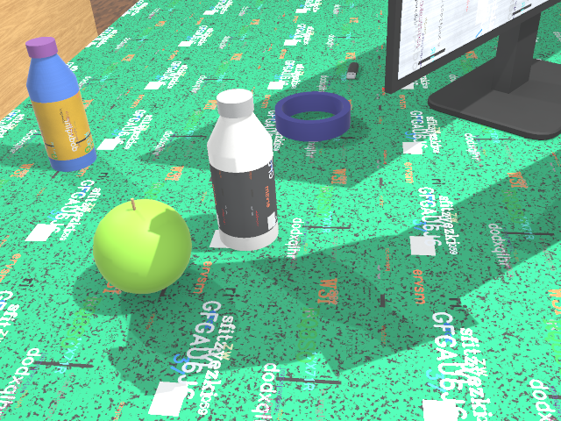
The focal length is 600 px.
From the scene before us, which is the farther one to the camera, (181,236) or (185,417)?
(181,236)

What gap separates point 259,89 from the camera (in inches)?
33.71

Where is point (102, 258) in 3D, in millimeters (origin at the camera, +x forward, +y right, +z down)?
(472, -140, 38)

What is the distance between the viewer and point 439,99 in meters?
0.772

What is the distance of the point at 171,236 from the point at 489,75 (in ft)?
1.813

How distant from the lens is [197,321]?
0.477 m

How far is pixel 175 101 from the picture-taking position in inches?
33.04

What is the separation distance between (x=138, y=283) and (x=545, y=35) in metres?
0.815

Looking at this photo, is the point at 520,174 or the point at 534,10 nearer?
the point at 520,174

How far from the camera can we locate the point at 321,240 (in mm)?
556

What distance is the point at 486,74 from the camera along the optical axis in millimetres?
832

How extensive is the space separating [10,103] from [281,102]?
0.678 m

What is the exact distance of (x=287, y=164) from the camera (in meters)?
0.676

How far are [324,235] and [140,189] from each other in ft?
0.712

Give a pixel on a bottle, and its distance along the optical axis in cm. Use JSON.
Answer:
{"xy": [59, 108], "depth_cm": 64.8}

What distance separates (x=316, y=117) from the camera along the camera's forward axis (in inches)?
30.33

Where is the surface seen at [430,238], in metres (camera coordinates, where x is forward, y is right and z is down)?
(0.550, 0.138, 0.025)
